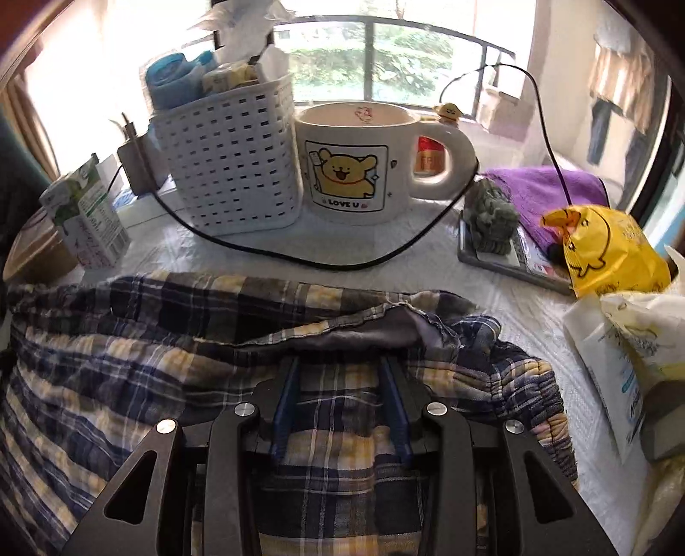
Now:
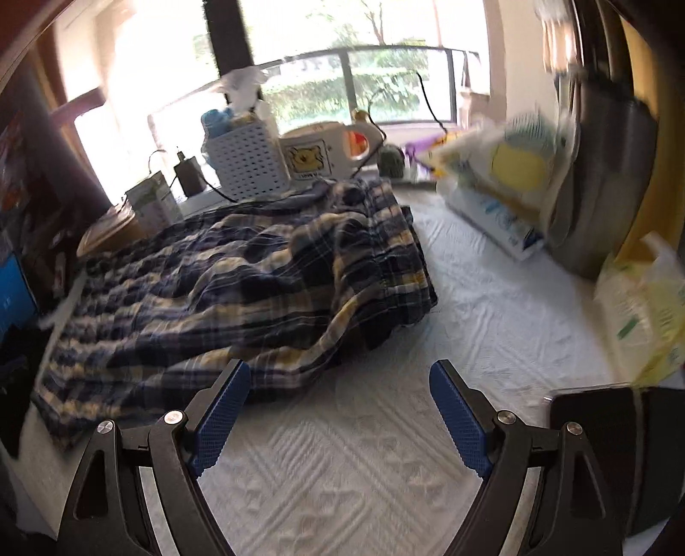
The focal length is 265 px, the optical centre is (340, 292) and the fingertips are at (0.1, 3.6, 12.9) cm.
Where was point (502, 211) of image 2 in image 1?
[633, 386]
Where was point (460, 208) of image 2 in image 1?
[592, 366]
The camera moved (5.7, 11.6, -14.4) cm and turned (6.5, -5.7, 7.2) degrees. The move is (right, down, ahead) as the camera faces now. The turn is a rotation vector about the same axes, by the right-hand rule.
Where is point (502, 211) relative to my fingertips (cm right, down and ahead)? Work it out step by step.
In image 1: (633, 386)
Lens distortion: too large to triangulate
Depth by eye ≈ 19.7 cm
Right of the camera ≈ 14.6 cm
Down from the camera ≈ -7.4 cm
Offset = (right, down, depth) − fingertips = (14.6, -7.4, 19.7) − (0.1, 3.6, 12.9) = (14.5, -11.0, 6.8) cm
Between the fingers? no
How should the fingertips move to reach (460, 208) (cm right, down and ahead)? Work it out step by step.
In image 1: (592, 366)
Lens distortion: too large to triangulate
Depth by eye ≈ 22.8 cm
Right of the camera ≈ 11.7 cm
Down from the camera ≈ -8.2 cm
Offset = (right, down, depth) − fingertips = (11.7, -8.2, 22.8) − (0.1, 3.6, 12.9) = (11.6, -11.8, 9.9) cm
Between the fingers? no
